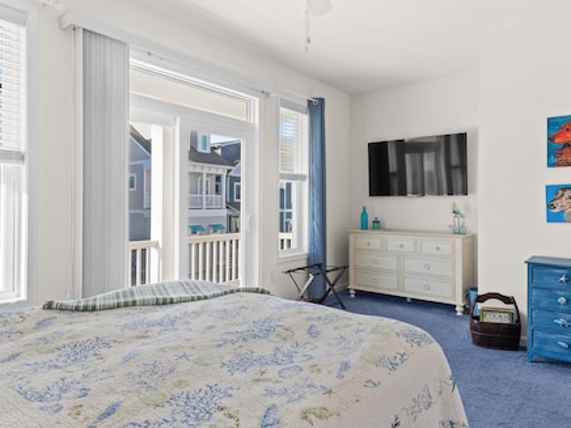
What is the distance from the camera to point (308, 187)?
4870mm

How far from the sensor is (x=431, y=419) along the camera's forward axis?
4.33 ft

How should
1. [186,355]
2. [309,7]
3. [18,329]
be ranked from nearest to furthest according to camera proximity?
[186,355], [18,329], [309,7]

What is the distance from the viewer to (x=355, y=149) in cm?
559

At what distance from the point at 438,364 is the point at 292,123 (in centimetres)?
377

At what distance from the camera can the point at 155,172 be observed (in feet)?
11.3

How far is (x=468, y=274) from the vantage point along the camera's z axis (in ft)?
14.8

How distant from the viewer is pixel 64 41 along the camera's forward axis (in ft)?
8.40

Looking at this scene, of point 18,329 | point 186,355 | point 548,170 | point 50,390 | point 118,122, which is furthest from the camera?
point 548,170

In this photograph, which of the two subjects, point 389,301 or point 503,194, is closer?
point 503,194

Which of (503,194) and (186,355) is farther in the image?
(503,194)

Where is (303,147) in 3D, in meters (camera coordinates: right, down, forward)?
(0.21, -0.81, 4.94)

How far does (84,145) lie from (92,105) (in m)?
0.27

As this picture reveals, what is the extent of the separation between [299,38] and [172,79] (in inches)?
47.5

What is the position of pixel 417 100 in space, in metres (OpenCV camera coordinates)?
(1.63, -1.42, 5.08)

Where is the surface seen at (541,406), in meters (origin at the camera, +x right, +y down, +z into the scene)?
(1.48, 1.11, 2.46)

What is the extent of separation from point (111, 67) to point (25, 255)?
4.32ft

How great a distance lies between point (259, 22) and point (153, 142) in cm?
132

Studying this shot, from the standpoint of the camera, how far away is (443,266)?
4495mm

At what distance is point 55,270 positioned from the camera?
2572 millimetres

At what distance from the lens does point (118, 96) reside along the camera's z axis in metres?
2.78

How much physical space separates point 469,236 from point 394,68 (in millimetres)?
2022

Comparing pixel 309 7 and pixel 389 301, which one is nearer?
pixel 309 7
